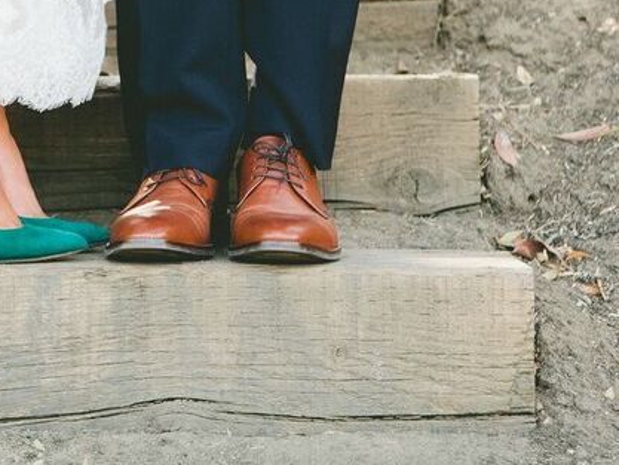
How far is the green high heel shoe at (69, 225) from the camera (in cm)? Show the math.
Edges: (22, 217), (103, 245)
Physical span across the view ≈ 8.8 cm
Span in the image = √((103 - 22)² + (245 - 217)²) = 86 px
Focal length ≈ 2820 px
Distance from the camera = focal length × physical span / span in the image = 2820 × 8.8 / 86 = 288.6 cm
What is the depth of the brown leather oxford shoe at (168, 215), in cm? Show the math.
Edges: (110, 226), (212, 226)
Physical span across the view ≈ 10.1 cm
Span in the image = 212 - 110 = 102 px
Distance from the camera = focal length × physical span / span in the image = 2820 × 10.1 / 102 = 279.2 cm
